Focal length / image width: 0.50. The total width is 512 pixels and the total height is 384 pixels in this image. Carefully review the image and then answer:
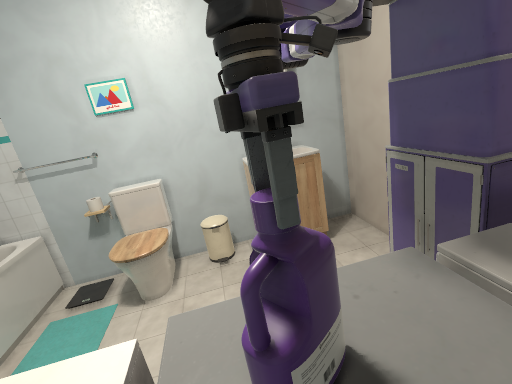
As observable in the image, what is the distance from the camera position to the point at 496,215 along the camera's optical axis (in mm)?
894

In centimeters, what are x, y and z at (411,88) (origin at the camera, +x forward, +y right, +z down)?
(106.9, 62.5, -41.6)

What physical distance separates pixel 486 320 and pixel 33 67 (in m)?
2.832

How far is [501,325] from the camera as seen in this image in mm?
415

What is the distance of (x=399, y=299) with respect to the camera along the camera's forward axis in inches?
19.77

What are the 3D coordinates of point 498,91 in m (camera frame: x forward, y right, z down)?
(0.791, 0.721, -0.299)

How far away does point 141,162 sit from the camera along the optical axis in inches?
91.77

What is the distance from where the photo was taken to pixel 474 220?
921 millimetres

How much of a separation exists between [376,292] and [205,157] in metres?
2.087

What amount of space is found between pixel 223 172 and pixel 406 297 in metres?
2.112

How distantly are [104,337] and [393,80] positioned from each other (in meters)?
2.243

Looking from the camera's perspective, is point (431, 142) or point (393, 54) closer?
point (431, 142)

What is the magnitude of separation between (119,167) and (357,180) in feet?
7.213

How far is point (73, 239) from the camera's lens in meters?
2.385

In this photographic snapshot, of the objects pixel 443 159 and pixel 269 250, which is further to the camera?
pixel 443 159

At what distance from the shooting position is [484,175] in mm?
855

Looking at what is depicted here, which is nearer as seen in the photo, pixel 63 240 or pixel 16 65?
pixel 16 65

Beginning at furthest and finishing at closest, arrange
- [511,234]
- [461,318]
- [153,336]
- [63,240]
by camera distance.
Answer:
1. [63,240]
2. [153,336]
3. [511,234]
4. [461,318]

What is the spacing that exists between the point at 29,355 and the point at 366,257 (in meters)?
2.420

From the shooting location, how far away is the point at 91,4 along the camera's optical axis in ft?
6.498

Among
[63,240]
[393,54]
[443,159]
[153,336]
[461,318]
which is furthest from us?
[63,240]

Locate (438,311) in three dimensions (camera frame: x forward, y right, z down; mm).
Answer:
(461, 316, 207)

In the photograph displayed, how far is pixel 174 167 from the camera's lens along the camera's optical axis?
7.863 ft
